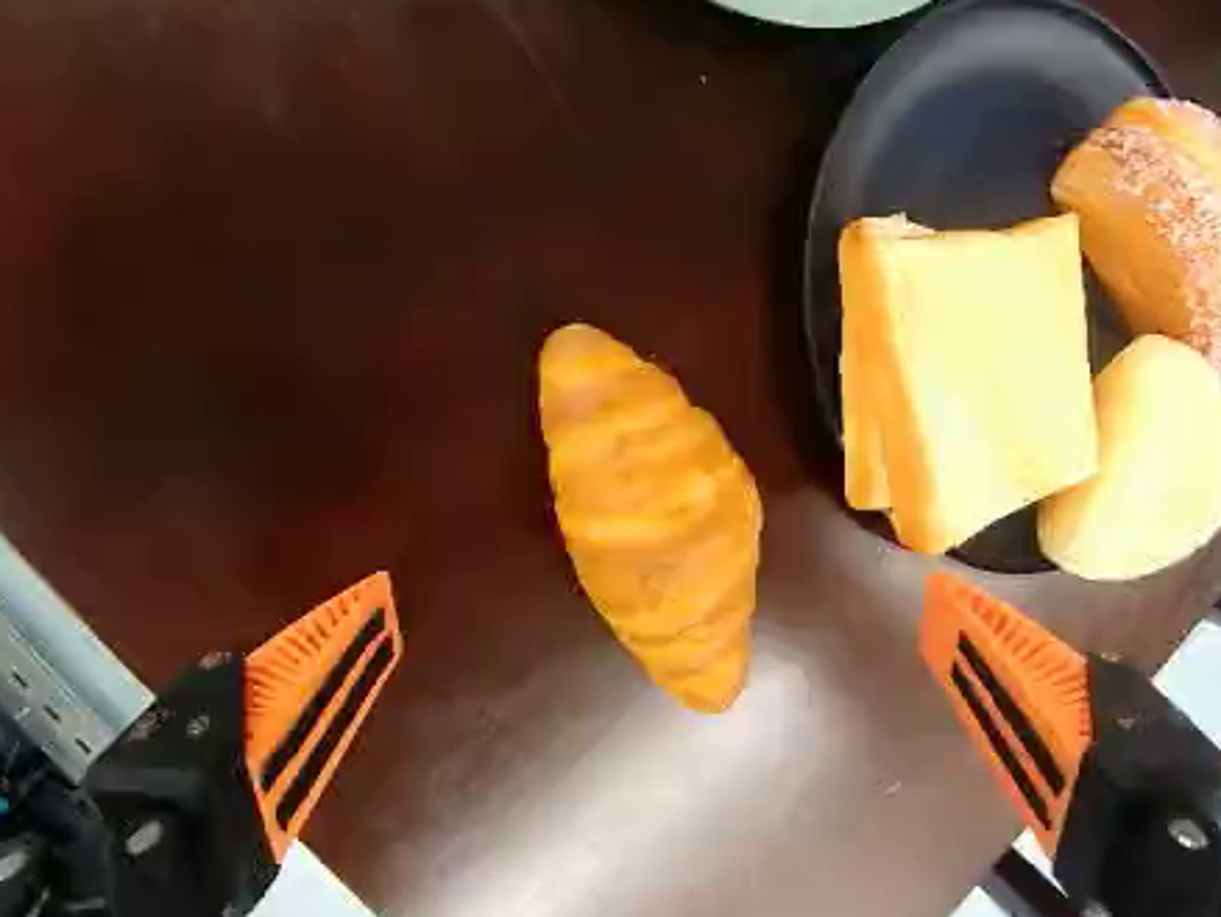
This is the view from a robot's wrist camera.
1. Which direction, right or left, would a robot push the black plate at column 957, row 129 to get it to the sandwich-like bread?
A) right B) left
A
2. Which side is the croissant on compared to the black plate at column 957, row 129 in the image, right or left?
A) left B) right
A
3. When the black plate at column 957, row 129 is moved to the croissant, is the motion up or down in the image?
A) down B) up
A
